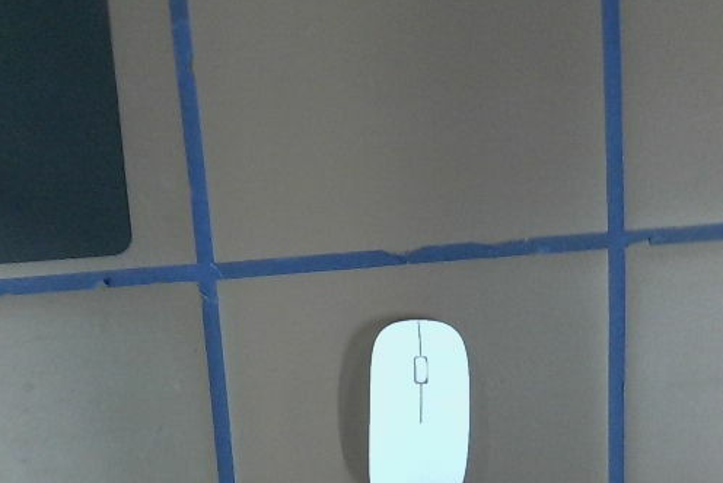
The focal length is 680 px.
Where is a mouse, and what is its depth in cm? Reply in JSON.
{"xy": [419, 375], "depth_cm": 38.7}
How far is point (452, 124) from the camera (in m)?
0.384
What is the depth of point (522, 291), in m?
0.402
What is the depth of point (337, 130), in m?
0.383
